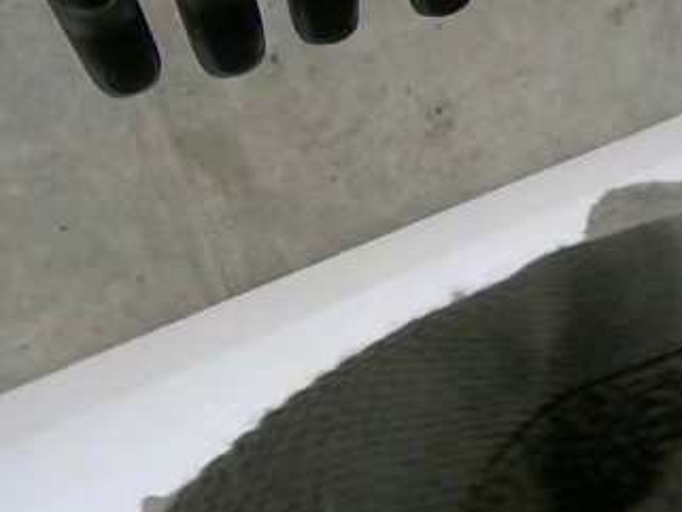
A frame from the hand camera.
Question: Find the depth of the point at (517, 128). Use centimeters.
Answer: 70.5

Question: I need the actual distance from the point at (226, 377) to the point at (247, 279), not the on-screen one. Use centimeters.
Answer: 21.6

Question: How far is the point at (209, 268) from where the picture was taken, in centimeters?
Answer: 62.8

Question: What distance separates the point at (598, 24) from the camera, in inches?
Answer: 28.5

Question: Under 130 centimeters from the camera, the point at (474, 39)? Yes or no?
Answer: Yes

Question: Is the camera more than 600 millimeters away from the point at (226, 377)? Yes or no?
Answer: No

